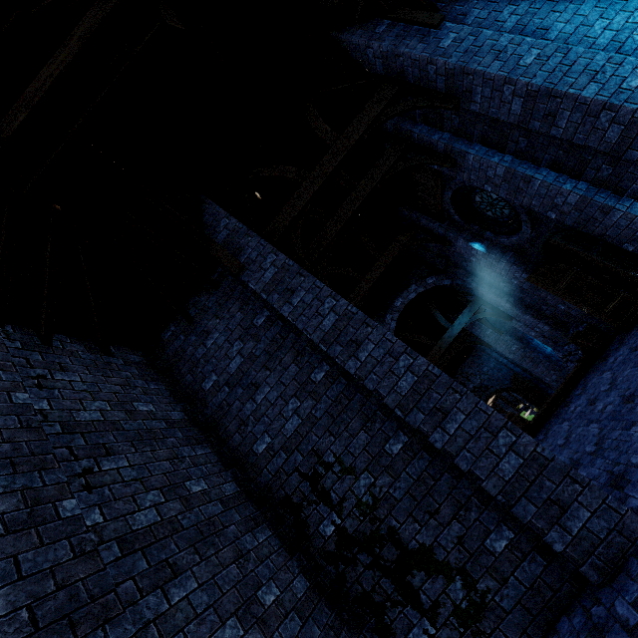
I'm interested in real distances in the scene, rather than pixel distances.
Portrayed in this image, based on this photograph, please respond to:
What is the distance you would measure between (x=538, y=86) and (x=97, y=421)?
26.2 ft

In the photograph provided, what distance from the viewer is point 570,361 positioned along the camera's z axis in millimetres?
11852

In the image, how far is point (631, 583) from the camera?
3004 millimetres

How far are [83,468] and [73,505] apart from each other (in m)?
0.48

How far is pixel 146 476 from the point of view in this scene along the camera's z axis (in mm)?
3871

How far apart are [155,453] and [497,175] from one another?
8.38m

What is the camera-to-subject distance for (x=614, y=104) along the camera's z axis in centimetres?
446

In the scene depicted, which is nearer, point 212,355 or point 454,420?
point 454,420

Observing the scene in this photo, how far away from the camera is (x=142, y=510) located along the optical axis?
3434 millimetres

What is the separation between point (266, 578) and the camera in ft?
12.5

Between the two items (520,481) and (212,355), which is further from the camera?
(212,355)

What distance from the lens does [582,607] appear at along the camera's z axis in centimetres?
330

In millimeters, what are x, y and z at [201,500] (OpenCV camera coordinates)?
(-1523, 2366, 4148)

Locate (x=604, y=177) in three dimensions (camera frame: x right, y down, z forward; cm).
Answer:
(516, -255, 576)

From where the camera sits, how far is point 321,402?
16.6ft

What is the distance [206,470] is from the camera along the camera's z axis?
474cm

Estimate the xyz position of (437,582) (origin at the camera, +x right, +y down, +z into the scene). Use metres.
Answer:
(1.46, 3.25, 3.94)

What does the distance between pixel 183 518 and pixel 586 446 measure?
6701mm

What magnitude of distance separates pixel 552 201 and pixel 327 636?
8277 millimetres

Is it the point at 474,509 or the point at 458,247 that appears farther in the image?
the point at 458,247

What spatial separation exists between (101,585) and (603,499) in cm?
489

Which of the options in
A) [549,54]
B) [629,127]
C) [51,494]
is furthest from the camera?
[549,54]

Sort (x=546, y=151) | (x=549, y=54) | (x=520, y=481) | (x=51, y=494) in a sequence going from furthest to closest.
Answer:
(x=546, y=151) → (x=549, y=54) → (x=520, y=481) → (x=51, y=494)
